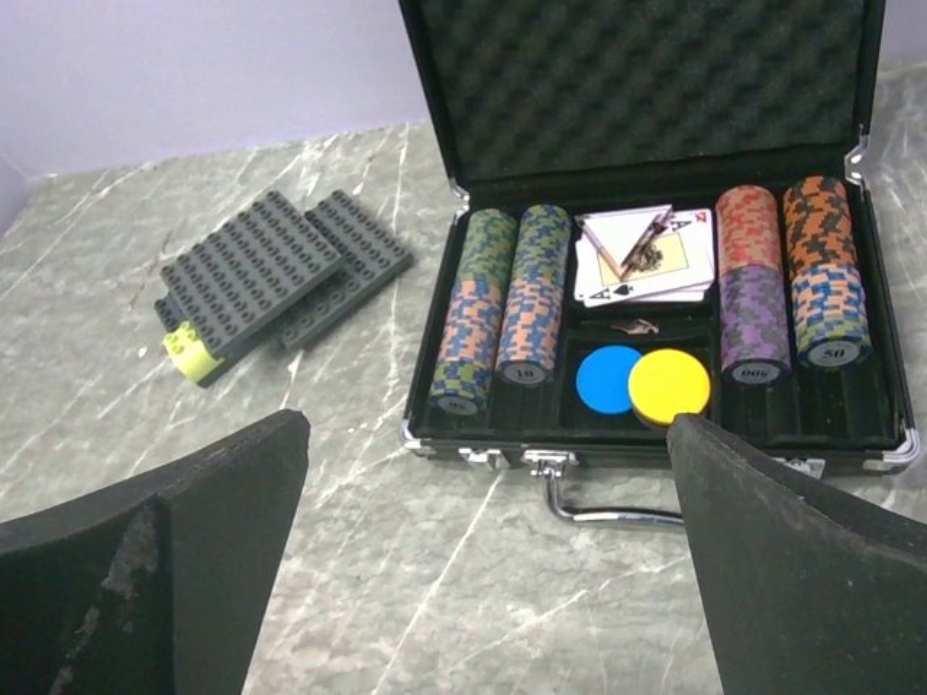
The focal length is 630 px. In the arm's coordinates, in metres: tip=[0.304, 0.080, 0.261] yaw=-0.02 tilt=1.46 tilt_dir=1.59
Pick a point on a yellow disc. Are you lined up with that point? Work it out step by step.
Yellow disc: pixel (671, 382)
Spot straight below the gripper: (632, 616)
Offset right in the image: about 0.041 m
Offset up in the image: about 0.131 m
Image right, in the arm's axes = (cos(yaw), sin(yaw)) = (cos(-0.02), sin(-0.02)) = (1.000, -0.020)
Image up, in the arm's axes = (-sin(yaw), cos(yaw)) = (0.020, 1.000)
Move = offset right * image right + offset up * image up = 0.041 * (1.000, -0.020) + 0.131 * (0.020, 1.000) = (0.044, 0.130) m
New position = tip + move = (0.304, 0.080) + (0.044, 0.130) = (0.348, 0.210) m
Distance to move = sqrt(0.044^2 + 0.130^2) = 0.137 m
Lined up (within 0.02 m)? 0.137 >= 0.02, so no
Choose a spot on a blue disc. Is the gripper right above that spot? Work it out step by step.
Blue disc: pixel (603, 375)
Spot straight below the gripper: (632, 616)
Offset right in the image: about -0.002 m
Offset up in the image: about 0.148 m
Image right, in the arm's axes = (cos(yaw), sin(yaw)) = (cos(-0.02), sin(-0.02)) = (1.000, -0.020)
Image up, in the arm's axes = (-sin(yaw), cos(yaw)) = (0.020, 1.000)
Move = offset right * image right + offset up * image up = -0.002 * (1.000, -0.020) + 0.148 * (0.020, 1.000) = (0.001, 0.148) m
New position = tip + move = (0.304, 0.080) + (0.001, 0.148) = (0.305, 0.228) m
Distance to move = sqrt(0.001^2 + 0.148^2) = 0.148 m
Lined up (within 0.02 m)? 0.148 >= 0.02, so no
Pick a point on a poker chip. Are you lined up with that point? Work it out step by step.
Poker chip: pixel (538, 268)
Spot straight below the gripper: (632, 616)
Offset right in the image: about -0.036 m
Offset up in the image: about 0.220 m
Image right, in the arm's axes = (cos(yaw), sin(yaw)) = (cos(-0.02), sin(-0.02)) = (1.000, -0.020)
Image up, in the arm's axes = (-sin(yaw), cos(yaw)) = (0.020, 1.000)
Move = offset right * image right + offset up * image up = -0.036 * (1.000, -0.020) + 0.220 * (0.020, 1.000) = (-0.032, 0.221) m
New position = tip + move = (0.304, 0.080) + (-0.032, 0.221) = (0.272, 0.301) m
Distance to move = sqrt((-0.032)^2 + 0.221^2) = 0.223 m
Lined up (within 0.02 m)? 0.223 >= 0.02, so no
